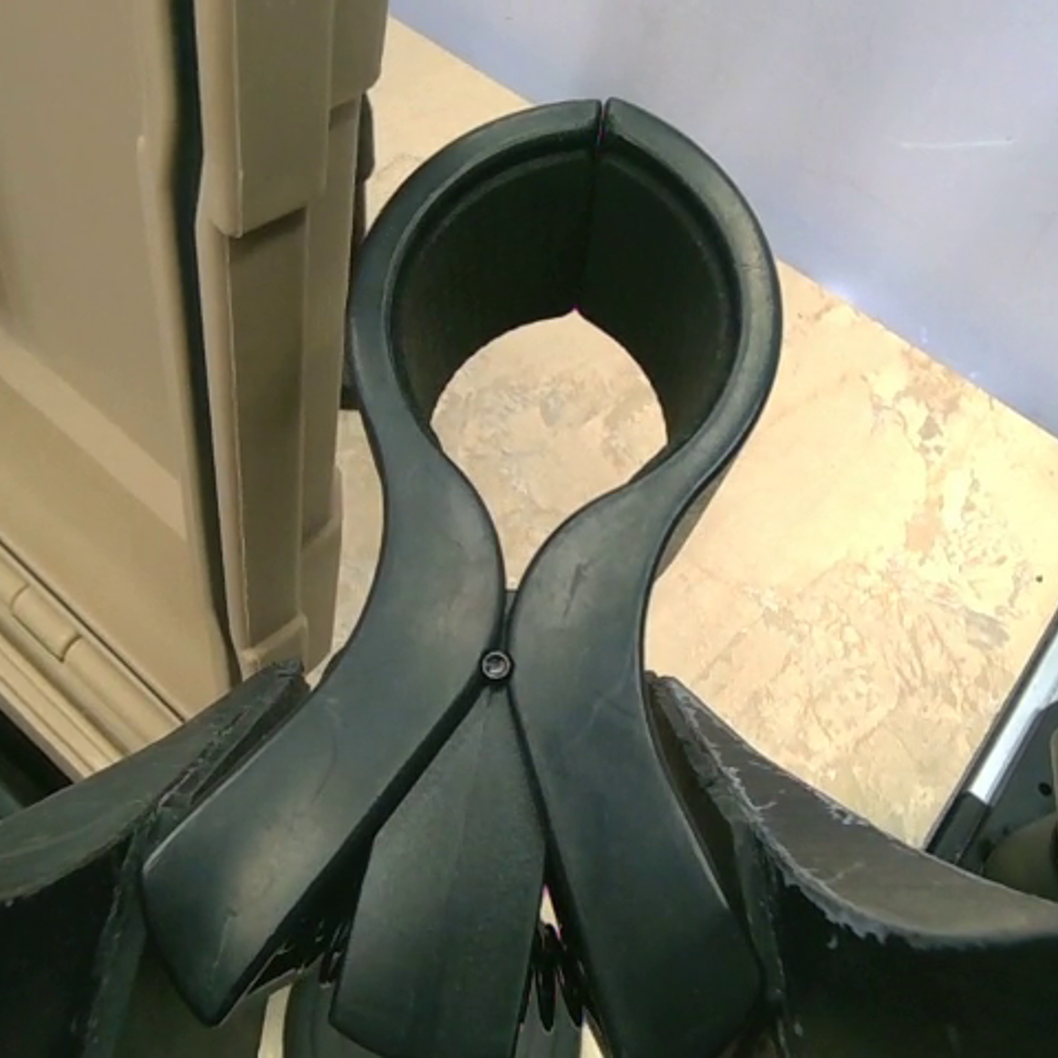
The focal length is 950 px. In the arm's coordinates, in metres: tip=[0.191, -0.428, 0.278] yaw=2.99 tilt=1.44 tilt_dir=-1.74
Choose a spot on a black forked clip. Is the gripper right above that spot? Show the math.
Black forked clip: pixel (457, 783)
Spot straight below the gripper: (427, 980)
Error right in the picture: about -0.004 m
Error up in the picture: about -0.031 m (measured in the arm's xy plane; from this camera angle, the point appears above the landing spot)
Picture right, in the arm's axes = (cos(yaw), sin(yaw)) = (cos(2.99), sin(2.99)) = (-0.989, 0.151)
Picture up, in the arm's axes = (-sin(yaw), cos(yaw)) = (-0.151, -0.989)
Move = error right * picture right + error up * picture up = -0.004 * (-0.989, 0.151) + (-0.031) * (-0.151, -0.989) = (0.009, 0.030) m
Target = tip + move = (0.191, -0.428) + (0.009, 0.030) = (0.200, -0.398) m
Length of the move = sqrt(0.009^2 + 0.030^2) = 0.031 m
Lined up (within 0.02 m)? 0.031 >= 0.02, so no
